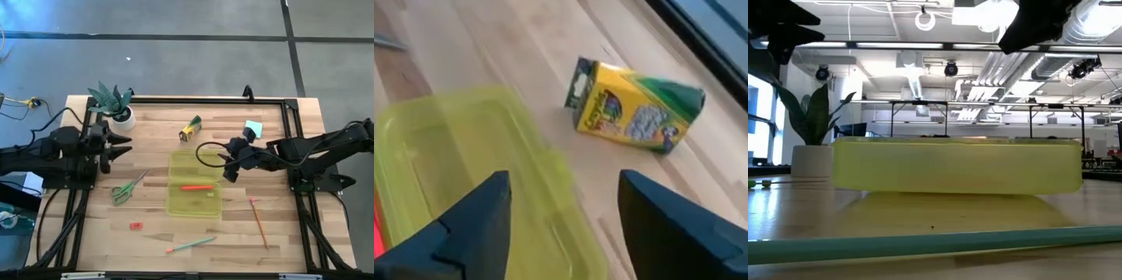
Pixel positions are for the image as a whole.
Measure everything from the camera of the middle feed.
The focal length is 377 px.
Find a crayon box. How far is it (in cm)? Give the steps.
Position in the image: (635, 110)
Opposite edges: (569, 91), (692, 124)
Size in pixels = sqrt((692 - 569)^2 + (124 - 91)^2) = 127 px
Actual size ≈ 12.1 cm
Distance from the camera = focal length * actual size / size in pixels = 377 * 12.1 / 127 = 35.9 cm
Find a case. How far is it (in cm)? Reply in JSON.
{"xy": [422, 167], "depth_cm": 34.1}
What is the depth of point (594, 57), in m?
0.450
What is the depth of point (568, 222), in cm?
33.1
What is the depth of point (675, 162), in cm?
38.4
